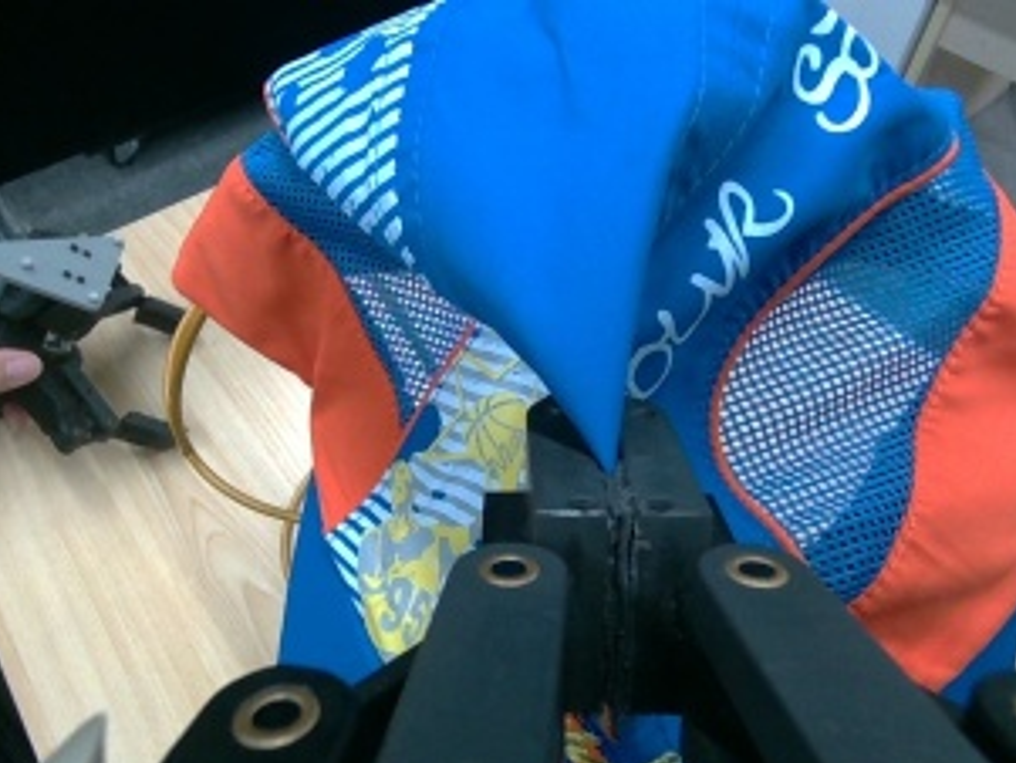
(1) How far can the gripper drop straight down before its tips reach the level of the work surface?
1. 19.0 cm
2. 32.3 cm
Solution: 2
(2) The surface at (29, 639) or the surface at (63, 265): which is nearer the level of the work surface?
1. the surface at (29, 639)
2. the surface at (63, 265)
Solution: 1
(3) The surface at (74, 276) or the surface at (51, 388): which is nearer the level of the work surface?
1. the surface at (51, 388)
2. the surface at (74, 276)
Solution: 1
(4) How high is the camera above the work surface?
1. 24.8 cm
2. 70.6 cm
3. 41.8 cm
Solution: 3
